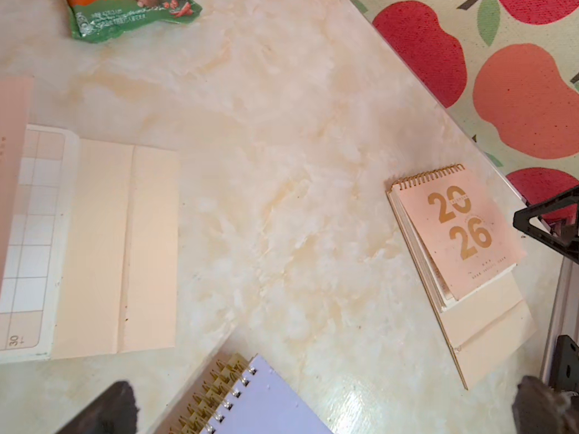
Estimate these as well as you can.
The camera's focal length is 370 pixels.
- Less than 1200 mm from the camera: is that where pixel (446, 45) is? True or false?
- true
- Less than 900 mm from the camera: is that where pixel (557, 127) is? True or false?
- true
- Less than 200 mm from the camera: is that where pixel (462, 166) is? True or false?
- false
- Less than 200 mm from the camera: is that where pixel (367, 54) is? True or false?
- false
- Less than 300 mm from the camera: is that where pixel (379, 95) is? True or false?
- false
